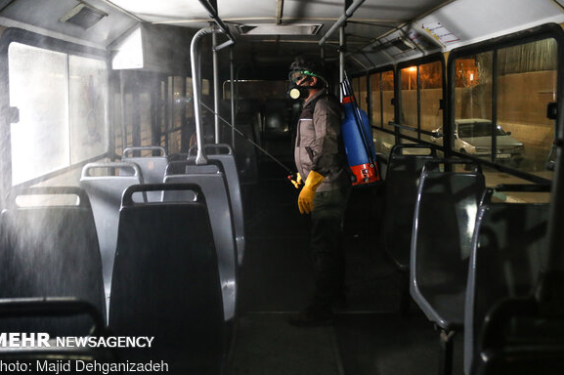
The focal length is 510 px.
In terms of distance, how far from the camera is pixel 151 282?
2.22 metres

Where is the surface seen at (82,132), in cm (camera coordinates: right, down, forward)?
(-195, -54, 493)

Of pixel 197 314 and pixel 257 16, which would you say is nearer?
pixel 197 314

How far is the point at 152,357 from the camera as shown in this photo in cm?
236

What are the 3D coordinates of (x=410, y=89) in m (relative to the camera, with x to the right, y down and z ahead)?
(1.74, -1.34, 6.93)

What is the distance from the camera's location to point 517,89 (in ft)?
14.3

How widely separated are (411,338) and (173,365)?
1.93 m

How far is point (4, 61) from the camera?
3.15 meters

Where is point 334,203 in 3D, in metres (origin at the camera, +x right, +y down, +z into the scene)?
(0.40, 0.12, 3.81)

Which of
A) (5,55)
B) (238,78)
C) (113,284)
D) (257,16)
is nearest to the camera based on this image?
(113,284)

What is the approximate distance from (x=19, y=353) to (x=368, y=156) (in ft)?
9.87

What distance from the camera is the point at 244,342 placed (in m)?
3.55

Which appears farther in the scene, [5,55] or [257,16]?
[257,16]

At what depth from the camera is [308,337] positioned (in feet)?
12.0

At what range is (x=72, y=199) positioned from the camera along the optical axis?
4.52m

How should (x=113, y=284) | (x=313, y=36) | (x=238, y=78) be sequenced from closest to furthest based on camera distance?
1. (x=113, y=284)
2. (x=313, y=36)
3. (x=238, y=78)

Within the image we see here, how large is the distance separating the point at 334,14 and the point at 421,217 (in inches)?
131

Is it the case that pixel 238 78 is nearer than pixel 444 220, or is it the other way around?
pixel 444 220

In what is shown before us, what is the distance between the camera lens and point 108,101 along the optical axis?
5578mm

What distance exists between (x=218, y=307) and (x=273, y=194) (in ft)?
21.6

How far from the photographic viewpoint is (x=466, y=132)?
5904 millimetres

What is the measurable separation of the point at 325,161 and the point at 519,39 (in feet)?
5.48

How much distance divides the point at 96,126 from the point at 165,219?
3574 mm
